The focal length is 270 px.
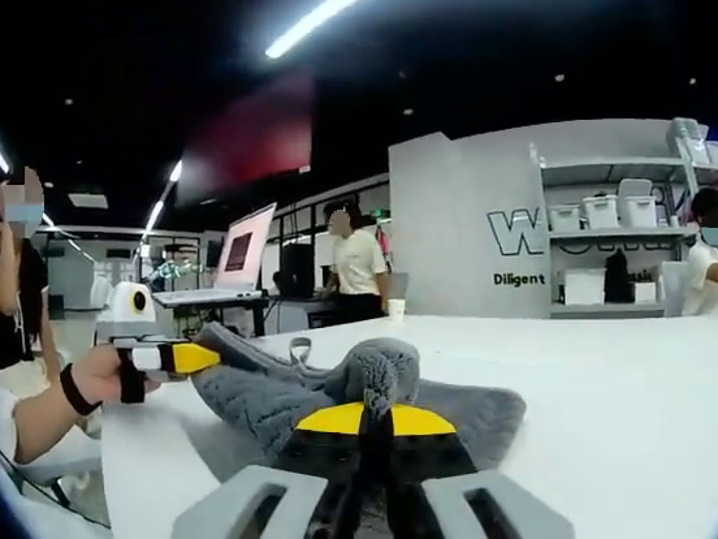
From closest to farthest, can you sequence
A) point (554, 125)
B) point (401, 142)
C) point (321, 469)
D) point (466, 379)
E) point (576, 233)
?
point (321, 469) → point (466, 379) → point (576, 233) → point (554, 125) → point (401, 142)

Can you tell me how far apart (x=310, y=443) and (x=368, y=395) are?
0.137 ft

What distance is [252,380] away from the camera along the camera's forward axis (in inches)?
7.53

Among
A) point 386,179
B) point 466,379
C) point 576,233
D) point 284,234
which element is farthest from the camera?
point 284,234

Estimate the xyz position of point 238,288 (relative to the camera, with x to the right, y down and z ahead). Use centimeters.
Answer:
(-33.5, 5.1, 71.3)

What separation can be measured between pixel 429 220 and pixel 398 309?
1.93 meters

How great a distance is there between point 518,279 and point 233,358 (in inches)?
107.52

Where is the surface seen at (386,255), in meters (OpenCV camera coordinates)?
(0.310, -0.151, 3.038)

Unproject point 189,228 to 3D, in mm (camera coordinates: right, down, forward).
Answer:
(-3811, -941, 5273)

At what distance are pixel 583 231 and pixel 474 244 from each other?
1.24 meters

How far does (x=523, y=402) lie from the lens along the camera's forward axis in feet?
0.73

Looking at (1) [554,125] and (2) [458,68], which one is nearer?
(2) [458,68]

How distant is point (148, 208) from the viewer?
4485 mm

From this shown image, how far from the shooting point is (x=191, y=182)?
79.1 centimetres

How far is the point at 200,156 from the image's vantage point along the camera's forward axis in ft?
2.57

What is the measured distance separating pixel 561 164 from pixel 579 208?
0.39m

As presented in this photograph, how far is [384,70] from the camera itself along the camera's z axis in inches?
78.10

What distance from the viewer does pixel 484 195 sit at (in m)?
2.59

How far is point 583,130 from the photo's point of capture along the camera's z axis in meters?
1.84

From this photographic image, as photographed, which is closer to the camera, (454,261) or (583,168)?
(583,168)

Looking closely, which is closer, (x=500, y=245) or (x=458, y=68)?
(x=458, y=68)

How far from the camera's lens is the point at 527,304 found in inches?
90.60

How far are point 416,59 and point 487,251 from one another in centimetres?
197.2
